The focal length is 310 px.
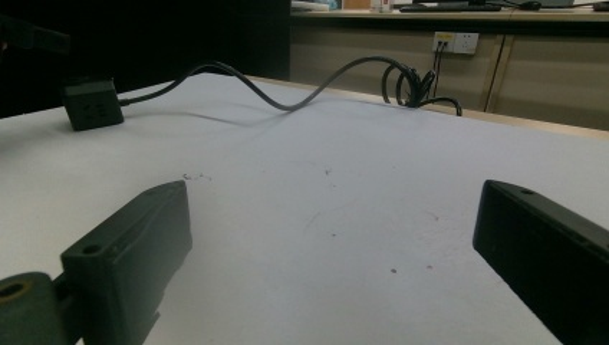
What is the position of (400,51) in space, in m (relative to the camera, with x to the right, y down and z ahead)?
(0.448, -0.565, 1.452)

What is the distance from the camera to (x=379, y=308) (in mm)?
161

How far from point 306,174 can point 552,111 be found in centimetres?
136.0

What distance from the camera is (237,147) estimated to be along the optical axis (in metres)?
0.340

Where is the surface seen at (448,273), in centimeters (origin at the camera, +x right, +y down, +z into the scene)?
(8.4, 5.9, 18.0)

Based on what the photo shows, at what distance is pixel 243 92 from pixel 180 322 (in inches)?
17.20

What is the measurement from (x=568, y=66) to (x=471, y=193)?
4.214 ft

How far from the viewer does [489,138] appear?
34.4 centimetres

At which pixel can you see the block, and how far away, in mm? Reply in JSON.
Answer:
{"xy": [89, 104], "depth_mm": 385}

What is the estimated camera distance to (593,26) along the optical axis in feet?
3.503

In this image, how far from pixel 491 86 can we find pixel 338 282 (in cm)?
143.1

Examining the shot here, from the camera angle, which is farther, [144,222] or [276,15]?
[276,15]

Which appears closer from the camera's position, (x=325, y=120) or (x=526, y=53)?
(x=325, y=120)

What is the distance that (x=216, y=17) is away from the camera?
1.078m

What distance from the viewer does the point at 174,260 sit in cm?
7.8

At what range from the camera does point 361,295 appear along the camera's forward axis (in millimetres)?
168

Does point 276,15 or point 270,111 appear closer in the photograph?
point 270,111

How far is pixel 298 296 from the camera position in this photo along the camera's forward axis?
0.169 m
